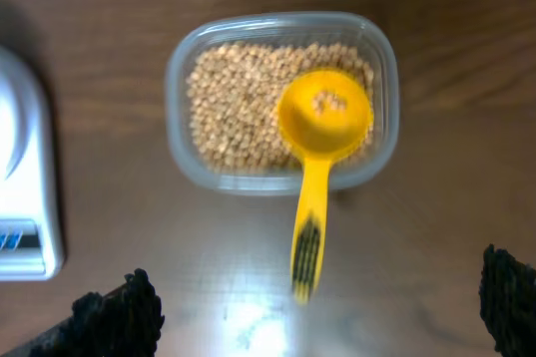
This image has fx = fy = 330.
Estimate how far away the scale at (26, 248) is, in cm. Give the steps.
Actual size ≈ 20.3 cm
Edge pixels: (26, 66), (26, 279)
Size in the image = 279 − 66 = 213 px
Distance = focal length × actual size ÷ size in the image = 330 × 20.3 ÷ 213 = 31.5 cm
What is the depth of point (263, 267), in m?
0.304
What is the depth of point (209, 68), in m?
0.237
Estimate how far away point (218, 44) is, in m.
0.232
